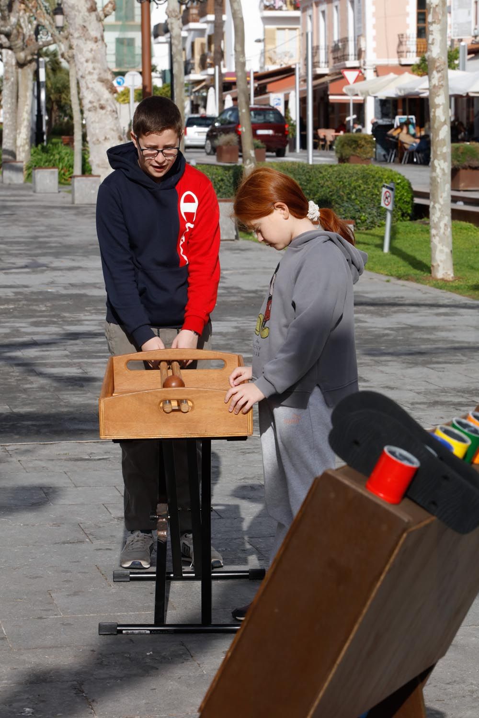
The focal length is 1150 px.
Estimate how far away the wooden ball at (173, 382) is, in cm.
360.7
